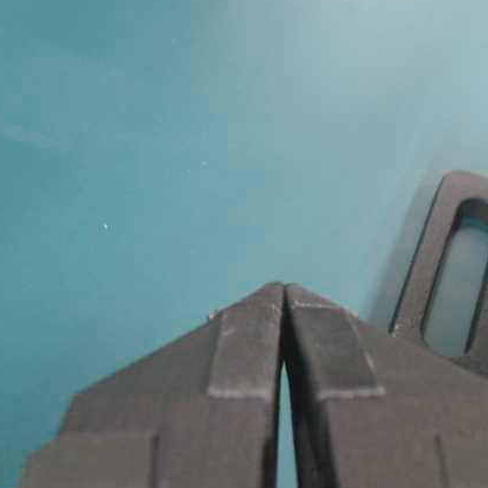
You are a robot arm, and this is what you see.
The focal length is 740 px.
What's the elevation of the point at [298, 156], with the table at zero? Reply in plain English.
Relative to the table, the height of the point at [298, 156] is 0.00 metres.

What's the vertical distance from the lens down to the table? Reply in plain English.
The camera is 0.21 metres above the table.

